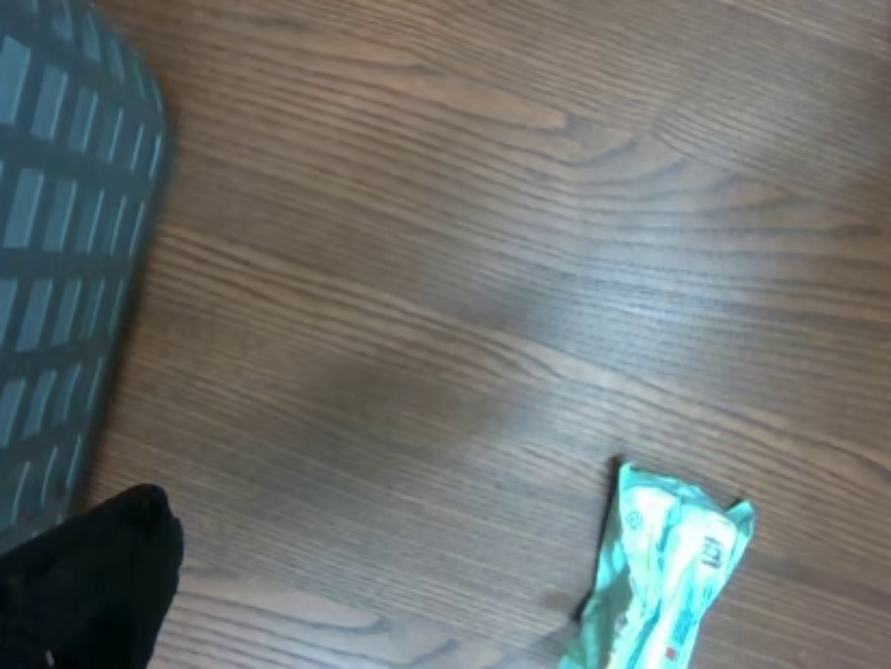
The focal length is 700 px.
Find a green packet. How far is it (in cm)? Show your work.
Position in the image: (672, 549)
Endpoints: (598, 566), (711, 602)
Size in pixels = sqrt((711 - 598)**2 + (602 - 566)**2) = 119 px
Actual size ~ 5.9 cm
Depth = focal length * actual size / size in pixels = 700 * 5.9 / 119 = 34.7 cm
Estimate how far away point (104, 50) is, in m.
0.260
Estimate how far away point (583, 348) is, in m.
0.377
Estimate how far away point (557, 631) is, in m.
0.373
